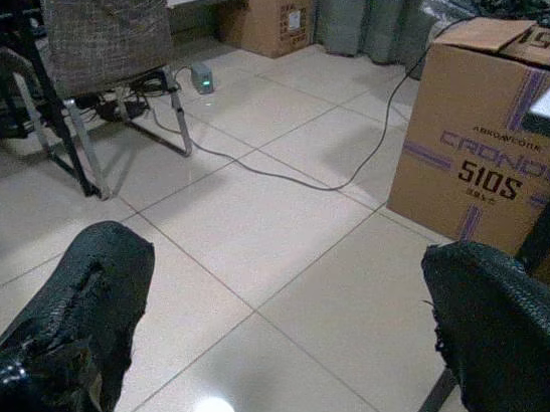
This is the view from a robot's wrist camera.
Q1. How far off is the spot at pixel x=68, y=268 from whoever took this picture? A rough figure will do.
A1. 3 inches

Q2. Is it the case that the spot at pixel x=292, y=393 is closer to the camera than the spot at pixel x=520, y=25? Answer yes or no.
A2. yes

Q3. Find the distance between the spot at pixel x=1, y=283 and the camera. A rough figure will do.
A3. 42 inches

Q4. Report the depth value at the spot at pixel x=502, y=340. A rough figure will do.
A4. 3 inches

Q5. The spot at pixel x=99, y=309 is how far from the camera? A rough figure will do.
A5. 3 inches

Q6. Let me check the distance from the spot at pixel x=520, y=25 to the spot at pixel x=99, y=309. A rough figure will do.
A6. 50 inches

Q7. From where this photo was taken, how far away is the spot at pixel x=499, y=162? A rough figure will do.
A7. 40 inches

